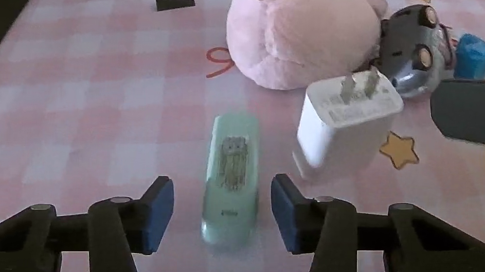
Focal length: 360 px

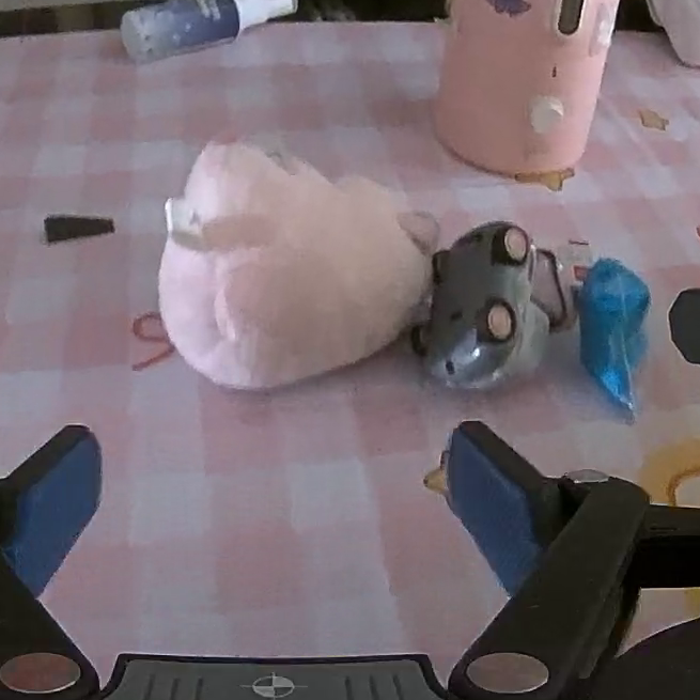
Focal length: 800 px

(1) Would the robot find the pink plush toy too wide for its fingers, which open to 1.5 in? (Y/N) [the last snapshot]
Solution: Y
